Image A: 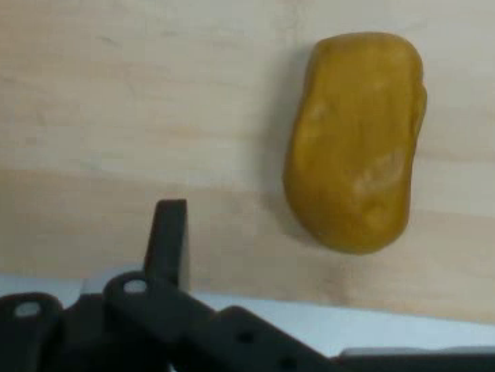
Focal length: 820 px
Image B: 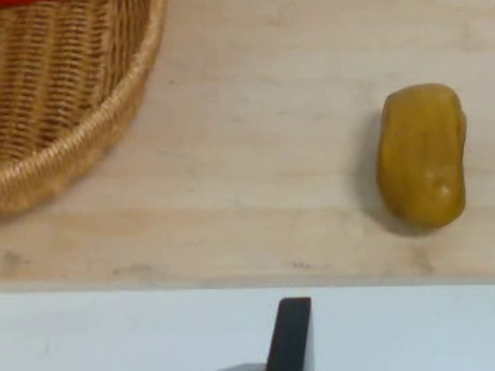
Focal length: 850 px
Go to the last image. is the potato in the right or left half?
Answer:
Right
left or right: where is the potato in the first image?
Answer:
Right
